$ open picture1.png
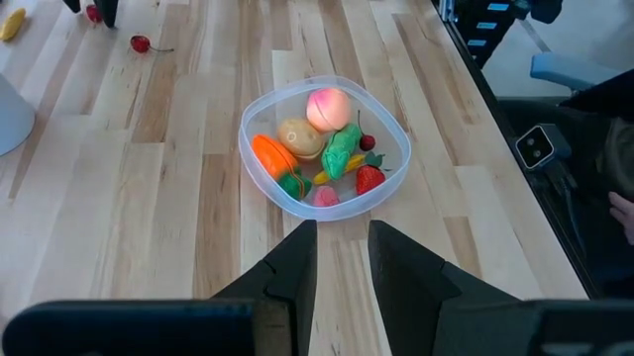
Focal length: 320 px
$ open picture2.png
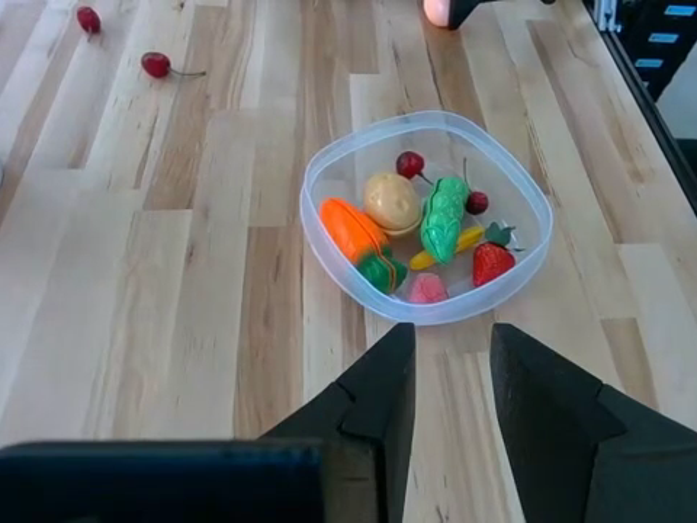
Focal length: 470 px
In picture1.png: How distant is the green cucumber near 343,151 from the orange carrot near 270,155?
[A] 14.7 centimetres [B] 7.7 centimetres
B

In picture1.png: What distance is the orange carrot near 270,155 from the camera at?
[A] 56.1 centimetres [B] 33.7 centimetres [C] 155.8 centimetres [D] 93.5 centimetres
B

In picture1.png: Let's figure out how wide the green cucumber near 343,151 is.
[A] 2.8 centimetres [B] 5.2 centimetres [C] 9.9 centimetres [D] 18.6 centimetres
A

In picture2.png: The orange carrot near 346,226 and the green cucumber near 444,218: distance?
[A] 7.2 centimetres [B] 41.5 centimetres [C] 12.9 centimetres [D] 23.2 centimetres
A

